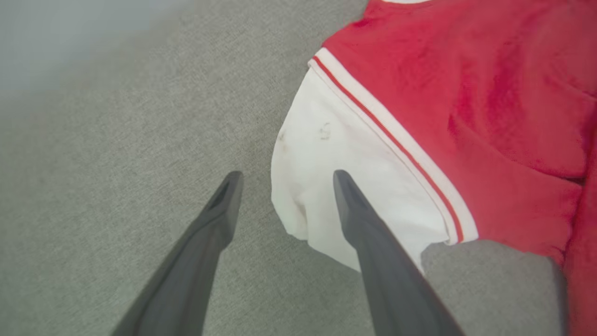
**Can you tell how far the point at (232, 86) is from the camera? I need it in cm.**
17.9 centimetres

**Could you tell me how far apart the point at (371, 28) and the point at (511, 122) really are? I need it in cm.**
12.1 centimetres

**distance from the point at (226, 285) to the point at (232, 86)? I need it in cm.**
14.2 centimetres

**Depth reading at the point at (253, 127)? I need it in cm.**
16.9 centimetres

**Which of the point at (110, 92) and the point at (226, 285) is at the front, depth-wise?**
the point at (226, 285)

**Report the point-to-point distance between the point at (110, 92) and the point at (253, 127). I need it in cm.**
13.1 centimetres

